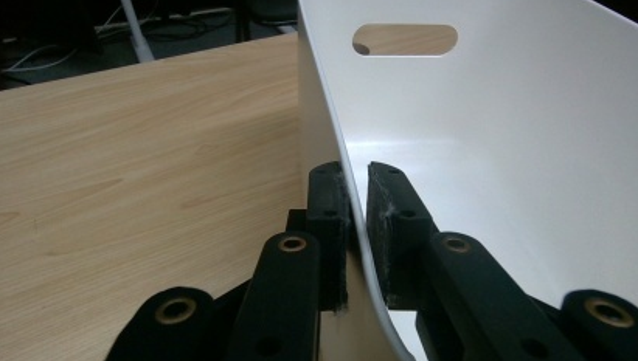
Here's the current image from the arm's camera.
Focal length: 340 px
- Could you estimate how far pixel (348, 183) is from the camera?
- 0.094 meters
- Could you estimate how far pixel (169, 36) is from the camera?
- 1.814 meters
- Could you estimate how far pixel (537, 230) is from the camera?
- 0.241 meters
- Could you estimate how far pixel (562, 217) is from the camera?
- 0.226 meters
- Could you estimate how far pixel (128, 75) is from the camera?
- 0.399 meters
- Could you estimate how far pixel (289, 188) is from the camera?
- 0.284 meters
